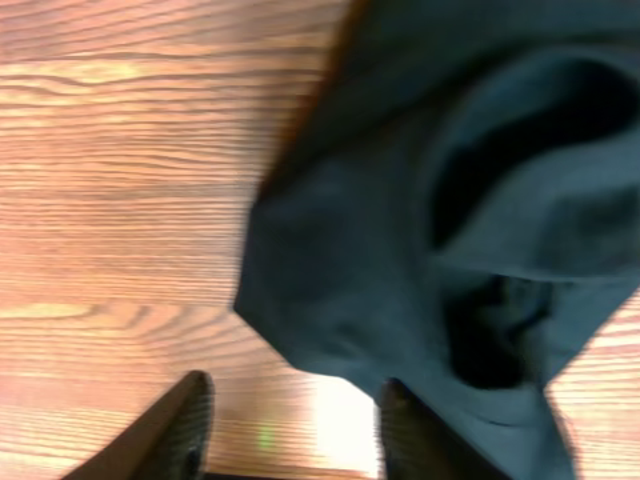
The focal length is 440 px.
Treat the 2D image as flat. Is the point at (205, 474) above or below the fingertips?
Below
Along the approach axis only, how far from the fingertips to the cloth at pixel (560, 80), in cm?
10.0 centimetres
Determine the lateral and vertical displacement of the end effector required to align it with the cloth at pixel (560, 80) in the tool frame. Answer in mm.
Right: 99 millimetres, up: 55 millimetres
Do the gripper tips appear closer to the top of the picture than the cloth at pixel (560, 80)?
No
